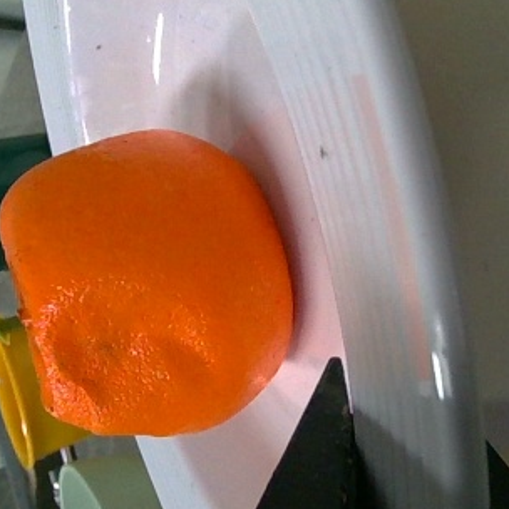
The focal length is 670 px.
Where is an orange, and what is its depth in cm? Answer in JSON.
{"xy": [143, 287], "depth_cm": 12.6}
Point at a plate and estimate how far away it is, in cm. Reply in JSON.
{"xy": [335, 151], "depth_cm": 6.6}
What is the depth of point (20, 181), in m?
0.14
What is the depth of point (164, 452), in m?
0.21
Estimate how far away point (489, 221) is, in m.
0.13
